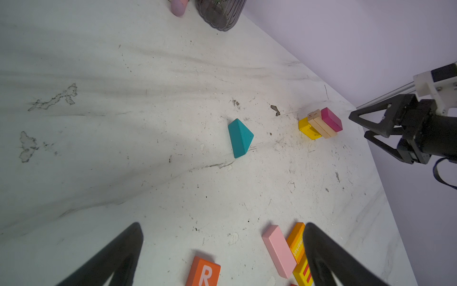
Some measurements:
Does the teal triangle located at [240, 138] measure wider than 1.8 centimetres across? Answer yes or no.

yes

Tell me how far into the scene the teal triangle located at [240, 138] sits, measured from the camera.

Its depth is about 26 centimetres.

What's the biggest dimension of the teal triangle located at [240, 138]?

I make the teal triangle located at [240, 138] about 6 centimetres.

